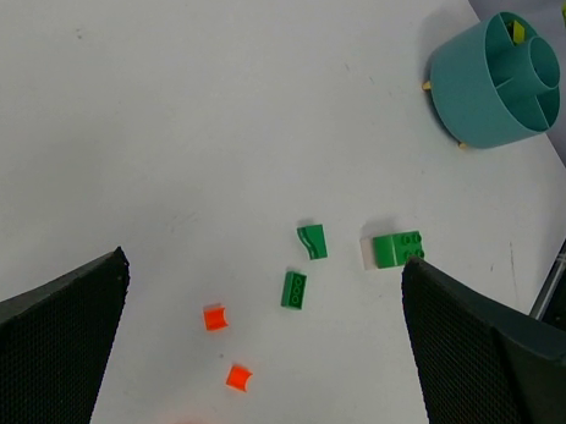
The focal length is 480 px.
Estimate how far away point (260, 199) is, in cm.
43.7
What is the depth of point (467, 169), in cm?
60.9
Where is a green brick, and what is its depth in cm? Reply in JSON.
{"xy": [295, 281], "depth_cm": 42.8}
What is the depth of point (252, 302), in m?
0.413
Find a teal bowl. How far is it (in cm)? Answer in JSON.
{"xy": [495, 86], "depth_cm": 54.4}
